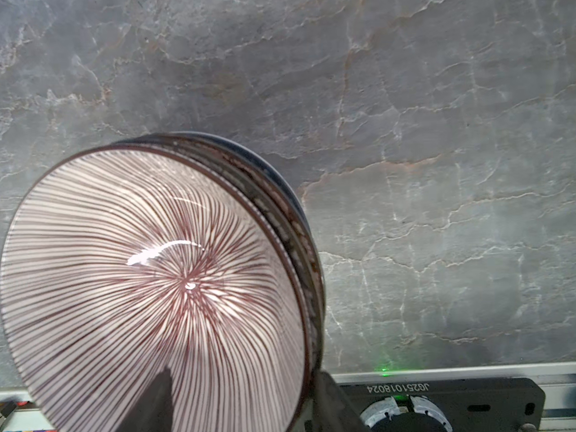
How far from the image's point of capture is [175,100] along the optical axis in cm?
16.8

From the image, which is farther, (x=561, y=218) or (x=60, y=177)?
(x=561, y=218)

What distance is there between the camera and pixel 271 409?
0.360 feet

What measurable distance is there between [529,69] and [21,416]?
422 millimetres

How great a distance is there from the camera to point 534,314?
231 mm

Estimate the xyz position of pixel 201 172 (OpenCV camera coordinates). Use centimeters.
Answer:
(-2.7, -1.3, 9.3)

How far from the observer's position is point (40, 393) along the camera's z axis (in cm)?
10.4

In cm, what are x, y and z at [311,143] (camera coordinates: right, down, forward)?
(1.2, -4.0, 18.4)

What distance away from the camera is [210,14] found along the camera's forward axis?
0.16m

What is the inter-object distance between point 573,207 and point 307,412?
8.19 inches

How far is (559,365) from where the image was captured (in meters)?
0.25

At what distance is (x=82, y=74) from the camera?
0.16 meters

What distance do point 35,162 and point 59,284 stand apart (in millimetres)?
107

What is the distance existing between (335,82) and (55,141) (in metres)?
0.17

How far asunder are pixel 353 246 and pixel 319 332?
4.40 inches

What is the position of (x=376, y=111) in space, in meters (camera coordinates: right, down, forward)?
(0.048, -0.056, 0.182)

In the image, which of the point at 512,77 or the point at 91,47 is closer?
the point at 91,47

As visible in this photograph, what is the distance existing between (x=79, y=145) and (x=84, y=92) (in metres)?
0.03

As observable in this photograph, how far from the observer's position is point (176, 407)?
4.66 inches

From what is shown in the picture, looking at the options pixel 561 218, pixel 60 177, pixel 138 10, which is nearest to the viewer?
pixel 60 177

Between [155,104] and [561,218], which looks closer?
[155,104]

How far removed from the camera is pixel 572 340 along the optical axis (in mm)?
240

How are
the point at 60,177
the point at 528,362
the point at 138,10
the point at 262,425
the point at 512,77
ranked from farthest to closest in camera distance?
the point at 528,362 → the point at 512,77 → the point at 138,10 → the point at 262,425 → the point at 60,177
